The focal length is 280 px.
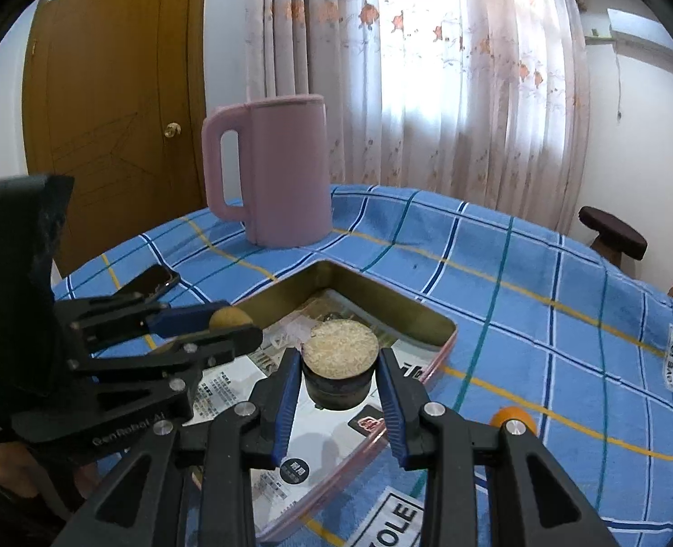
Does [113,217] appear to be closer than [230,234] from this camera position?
No

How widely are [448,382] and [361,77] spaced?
103.5cm

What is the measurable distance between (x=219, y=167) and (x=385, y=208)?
0.815 ft

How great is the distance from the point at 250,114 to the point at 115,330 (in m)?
0.30

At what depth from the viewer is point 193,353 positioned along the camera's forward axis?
0.12 meters

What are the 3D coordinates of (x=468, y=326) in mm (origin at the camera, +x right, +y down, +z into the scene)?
(130, 51, 249)

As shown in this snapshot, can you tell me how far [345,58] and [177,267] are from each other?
3.013 ft

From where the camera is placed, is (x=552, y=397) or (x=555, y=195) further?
(x=555, y=195)

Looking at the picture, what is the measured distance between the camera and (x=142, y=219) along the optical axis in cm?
84.6

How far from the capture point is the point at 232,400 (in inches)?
7.29

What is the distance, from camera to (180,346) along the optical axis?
0.12 m

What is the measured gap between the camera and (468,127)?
108.5 cm

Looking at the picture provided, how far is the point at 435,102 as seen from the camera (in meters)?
0.98

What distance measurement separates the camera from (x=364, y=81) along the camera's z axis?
843 mm

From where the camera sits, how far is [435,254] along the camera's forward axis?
34.9cm

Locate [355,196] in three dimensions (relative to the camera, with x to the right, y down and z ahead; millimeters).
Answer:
(33, -129, 455)

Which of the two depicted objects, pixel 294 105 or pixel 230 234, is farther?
pixel 230 234
